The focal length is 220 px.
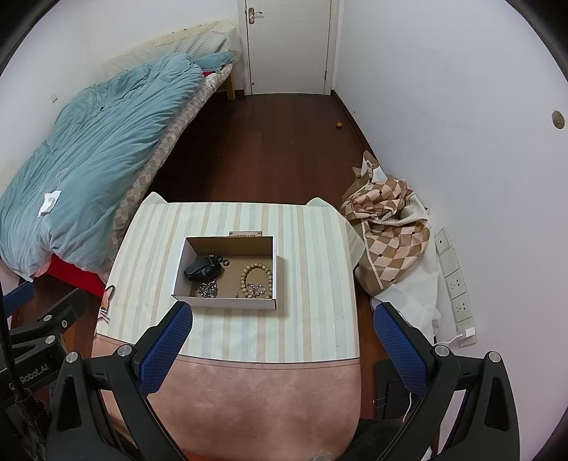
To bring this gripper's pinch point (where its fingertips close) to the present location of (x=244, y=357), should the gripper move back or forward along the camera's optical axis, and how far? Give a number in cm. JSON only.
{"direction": "forward", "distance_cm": 22.1}

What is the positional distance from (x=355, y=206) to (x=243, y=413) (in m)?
0.756

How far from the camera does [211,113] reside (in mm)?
1781

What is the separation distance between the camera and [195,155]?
1.396 metres

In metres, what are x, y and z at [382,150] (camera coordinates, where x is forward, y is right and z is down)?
(1.150, 0.610, -0.553)

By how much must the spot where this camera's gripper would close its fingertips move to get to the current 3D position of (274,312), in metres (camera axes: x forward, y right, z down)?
(0.268, -0.016, 0.098)

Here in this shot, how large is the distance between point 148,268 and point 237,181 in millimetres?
905

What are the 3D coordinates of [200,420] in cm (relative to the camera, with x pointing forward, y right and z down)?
(27.7, -14.9, 32.6)

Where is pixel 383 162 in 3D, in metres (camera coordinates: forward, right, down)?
(1.162, 0.612, -0.474)

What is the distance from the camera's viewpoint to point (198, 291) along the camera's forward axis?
0.414 meters

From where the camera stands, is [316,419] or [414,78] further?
[414,78]

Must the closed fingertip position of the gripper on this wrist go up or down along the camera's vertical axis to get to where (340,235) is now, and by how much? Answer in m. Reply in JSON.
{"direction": "up", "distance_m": 0.050}

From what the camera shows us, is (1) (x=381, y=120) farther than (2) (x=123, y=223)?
Yes

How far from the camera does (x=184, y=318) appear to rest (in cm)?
8.8

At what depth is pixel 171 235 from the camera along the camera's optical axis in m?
0.489

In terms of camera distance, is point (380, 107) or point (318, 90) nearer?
point (380, 107)

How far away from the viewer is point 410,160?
861mm

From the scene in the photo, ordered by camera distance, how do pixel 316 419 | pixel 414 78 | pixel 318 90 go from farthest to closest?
1. pixel 318 90
2. pixel 414 78
3. pixel 316 419

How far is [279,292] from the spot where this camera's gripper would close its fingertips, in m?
0.297

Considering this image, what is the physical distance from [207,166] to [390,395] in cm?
158.8

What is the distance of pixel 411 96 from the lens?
2.367 feet

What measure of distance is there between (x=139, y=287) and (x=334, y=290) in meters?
0.430

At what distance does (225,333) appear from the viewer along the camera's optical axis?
1.226ft

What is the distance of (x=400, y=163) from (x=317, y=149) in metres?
0.635

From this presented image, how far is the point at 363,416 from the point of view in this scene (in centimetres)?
59.3

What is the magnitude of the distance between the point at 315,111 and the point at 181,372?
6.917ft

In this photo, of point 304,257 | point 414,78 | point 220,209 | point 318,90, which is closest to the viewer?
point 304,257
